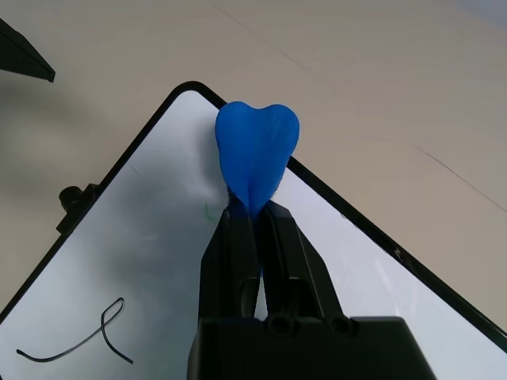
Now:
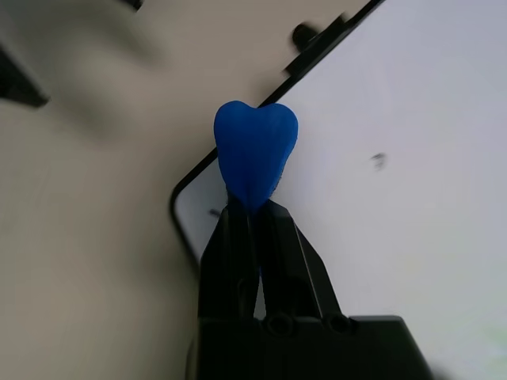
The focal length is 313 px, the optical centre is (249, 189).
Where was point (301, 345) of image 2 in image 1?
on the gripper
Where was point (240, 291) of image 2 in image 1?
on the gripper
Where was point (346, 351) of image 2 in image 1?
on the gripper
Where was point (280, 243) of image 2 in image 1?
on the gripper
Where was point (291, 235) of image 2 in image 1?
on the gripper
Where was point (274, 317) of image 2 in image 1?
on the gripper
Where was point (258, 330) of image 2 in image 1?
on the gripper
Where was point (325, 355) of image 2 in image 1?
on the gripper
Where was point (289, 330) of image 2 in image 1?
on the gripper
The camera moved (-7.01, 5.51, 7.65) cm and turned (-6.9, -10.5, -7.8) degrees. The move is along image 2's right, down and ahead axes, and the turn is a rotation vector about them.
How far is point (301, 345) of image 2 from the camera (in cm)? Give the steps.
Same point in image 1: it moves with the camera, so can't triangulate
Estimated depth ≈ 6.0 cm
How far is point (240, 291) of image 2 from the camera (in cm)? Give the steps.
Same point in image 1: it moves with the camera, so can't triangulate
Estimated depth ≈ 7.8 cm
